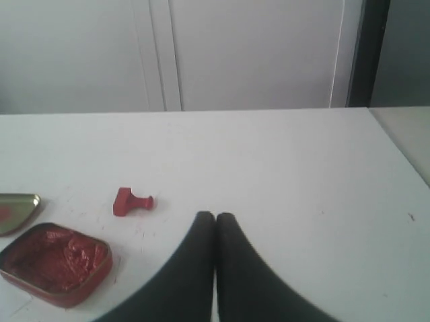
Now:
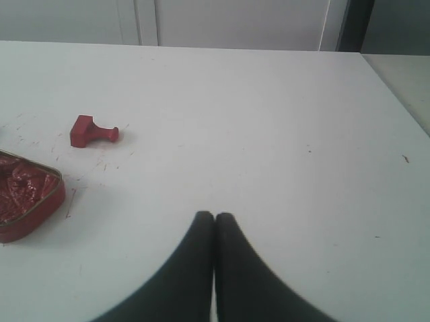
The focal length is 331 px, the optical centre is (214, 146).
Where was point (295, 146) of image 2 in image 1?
[309, 207]
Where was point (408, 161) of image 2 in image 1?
[413, 219]
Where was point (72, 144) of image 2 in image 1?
[114, 214]
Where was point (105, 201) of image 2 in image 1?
[145, 267]
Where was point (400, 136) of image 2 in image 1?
[406, 193]
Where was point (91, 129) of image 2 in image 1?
[130, 199]
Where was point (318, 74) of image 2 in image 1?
[328, 133]
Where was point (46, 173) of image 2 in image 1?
[96, 244]
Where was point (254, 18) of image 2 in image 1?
[267, 78]
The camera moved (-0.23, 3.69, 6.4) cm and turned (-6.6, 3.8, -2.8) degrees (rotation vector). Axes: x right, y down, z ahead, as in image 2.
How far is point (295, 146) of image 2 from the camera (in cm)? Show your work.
In image 1: (309, 207)
Lens distortion: small
Without the rotation = (309, 207) rotated by (6.6, -3.8, 2.8) degrees = (282, 171)
Parallax in y = 171 - 146 = 25 px
Pixels from centre = 171 - 146 = 25 px
Depth = (focal length * move down - pixels from centre * move ahead) / parallax = (331 * 3.69 - 25 * 6.4) / 25 = (1221.39 - 160) / 25 = 1061.39 / 25 = 42.5 cm
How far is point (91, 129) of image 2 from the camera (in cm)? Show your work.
In image 1: (130, 199)
Lens distortion: small
Without the rotation = (130, 199) rotated by (6.6, -3.8, 2.8) degrees = (106, 156)
Parallax in y = 156 - 129 = 27 px
Pixels from centre = 156 - 146 = 10 px
Depth = (focal length * move down - pixels from centre * move ahead) / parallax = (331 * 3.69 - 10 * 6.4) / 27 = (1221.39 - 64) / 27 = 1157.39 / 27 = 42.9 cm
